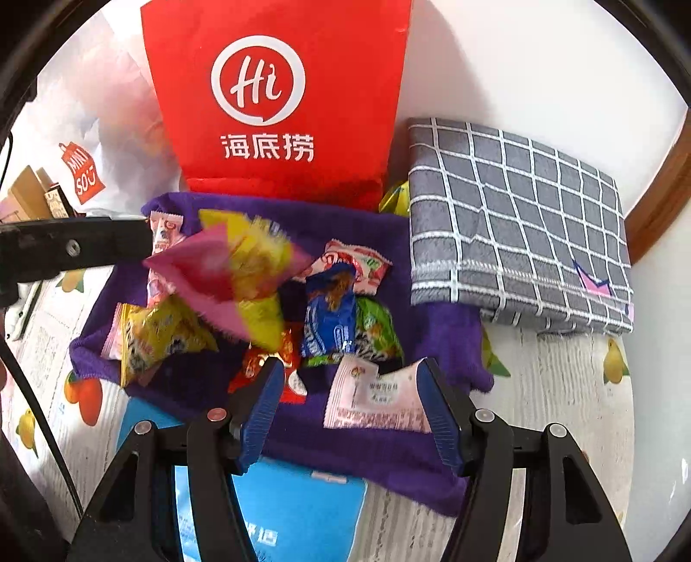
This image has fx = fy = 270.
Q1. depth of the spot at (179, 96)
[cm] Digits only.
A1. 15.1

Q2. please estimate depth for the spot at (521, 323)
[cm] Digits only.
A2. 21.2

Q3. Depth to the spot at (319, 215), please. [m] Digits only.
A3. 0.242

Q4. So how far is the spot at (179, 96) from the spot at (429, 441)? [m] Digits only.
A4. 0.349

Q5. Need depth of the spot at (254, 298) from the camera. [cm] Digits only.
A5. 16.2

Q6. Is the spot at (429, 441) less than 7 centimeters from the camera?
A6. no

